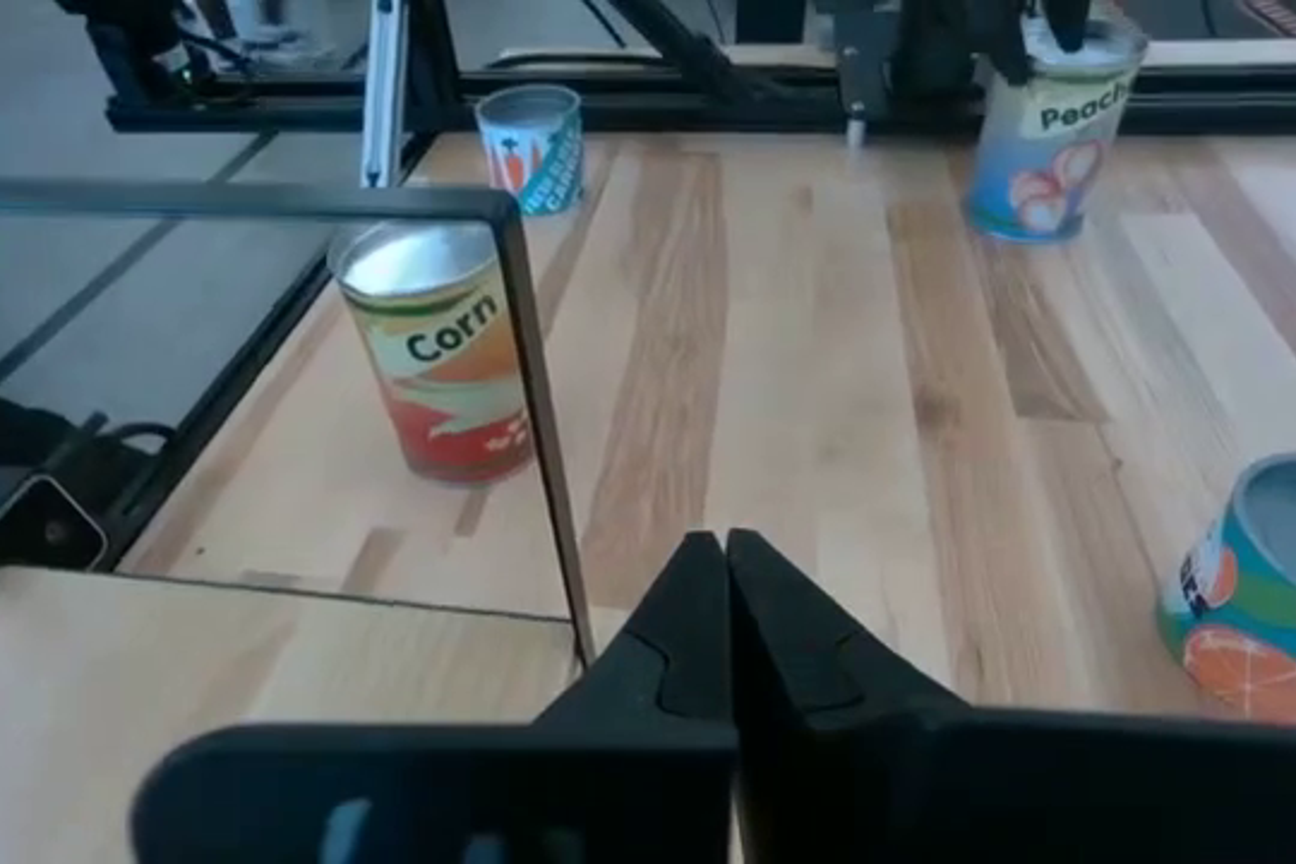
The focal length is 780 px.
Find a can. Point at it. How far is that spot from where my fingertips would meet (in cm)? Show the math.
Where the fingertips would meet: pixel (704, 570), depth ≈ 10.9 cm
Can: pixel (1052, 118), depth ≈ 38.9 cm
Ahead = object depth − fingertip depth = 38.9 − 10.9 = 28.0 cm
Right of the fingertips ≈ 20.3 cm
Down from the fingertips ≈ -17.9 cm
Distance = √(ahead² + right² + down²) = √(28.0² + 20.3² + (-17.9)²) = 38.9 cm
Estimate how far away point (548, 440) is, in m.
0.172
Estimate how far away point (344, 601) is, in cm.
23.4
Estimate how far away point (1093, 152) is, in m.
0.402
